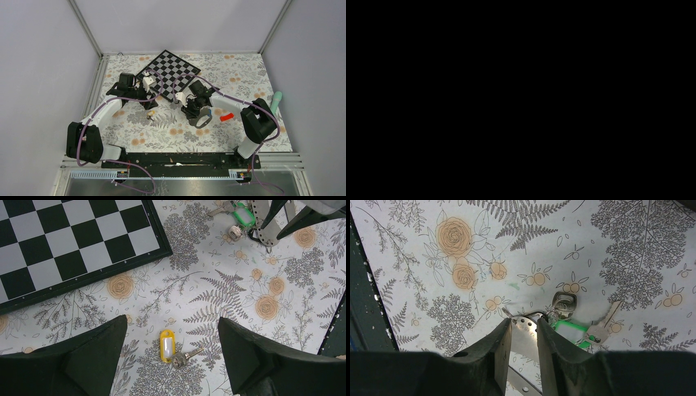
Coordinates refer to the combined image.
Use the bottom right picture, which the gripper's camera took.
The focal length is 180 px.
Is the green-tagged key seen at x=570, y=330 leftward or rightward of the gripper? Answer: Right
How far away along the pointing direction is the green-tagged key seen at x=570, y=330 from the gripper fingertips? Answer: Around 1.4cm
